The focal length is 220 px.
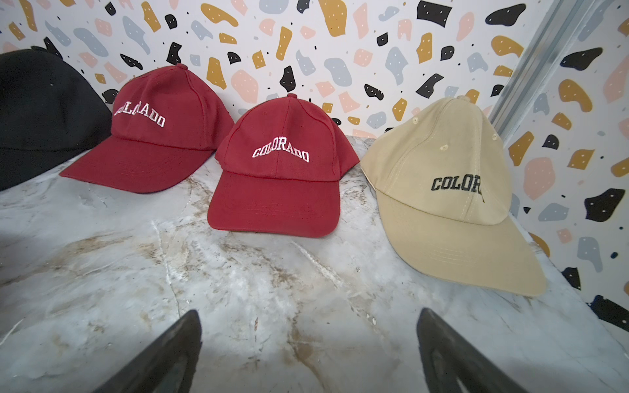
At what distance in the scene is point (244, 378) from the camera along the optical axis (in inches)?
6.02

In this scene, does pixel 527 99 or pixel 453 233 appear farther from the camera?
pixel 527 99

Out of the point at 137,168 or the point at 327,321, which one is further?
the point at 137,168

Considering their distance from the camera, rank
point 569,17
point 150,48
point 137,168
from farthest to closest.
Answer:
point 150,48
point 569,17
point 137,168

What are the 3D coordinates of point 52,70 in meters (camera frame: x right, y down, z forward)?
(-0.376, -0.170, 0.320)

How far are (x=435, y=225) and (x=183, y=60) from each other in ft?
1.728

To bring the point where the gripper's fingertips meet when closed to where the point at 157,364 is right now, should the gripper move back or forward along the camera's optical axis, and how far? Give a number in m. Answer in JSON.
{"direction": "back", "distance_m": 0.027}

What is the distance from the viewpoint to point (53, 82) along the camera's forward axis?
0.317 m

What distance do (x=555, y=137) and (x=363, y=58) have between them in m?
0.318

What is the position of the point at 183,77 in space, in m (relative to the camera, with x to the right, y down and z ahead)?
(-0.205, -0.179, 0.355)

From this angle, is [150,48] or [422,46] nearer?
[422,46]

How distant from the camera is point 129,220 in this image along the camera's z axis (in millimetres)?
246

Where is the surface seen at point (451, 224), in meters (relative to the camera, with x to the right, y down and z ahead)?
(0.163, 0.031, 0.252)

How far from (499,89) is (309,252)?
0.430 meters

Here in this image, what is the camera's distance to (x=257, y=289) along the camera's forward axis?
20.0 cm

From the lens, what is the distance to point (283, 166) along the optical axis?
279 millimetres

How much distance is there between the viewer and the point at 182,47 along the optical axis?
0.429 meters

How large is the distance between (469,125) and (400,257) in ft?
0.561

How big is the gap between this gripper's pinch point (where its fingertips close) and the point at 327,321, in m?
0.103

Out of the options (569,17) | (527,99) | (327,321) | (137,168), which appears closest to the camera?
(327,321)

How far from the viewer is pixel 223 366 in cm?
15.7

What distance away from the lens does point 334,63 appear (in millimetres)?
402

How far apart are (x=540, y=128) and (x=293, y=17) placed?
44.2 centimetres

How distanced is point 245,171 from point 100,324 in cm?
17.7

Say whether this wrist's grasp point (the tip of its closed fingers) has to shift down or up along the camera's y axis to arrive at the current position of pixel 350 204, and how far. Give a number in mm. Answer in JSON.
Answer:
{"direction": "up", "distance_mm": 39}

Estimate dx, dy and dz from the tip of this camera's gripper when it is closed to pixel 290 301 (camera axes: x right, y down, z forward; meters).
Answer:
(-0.018, 0.037, 0.099)

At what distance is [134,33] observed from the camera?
428 millimetres
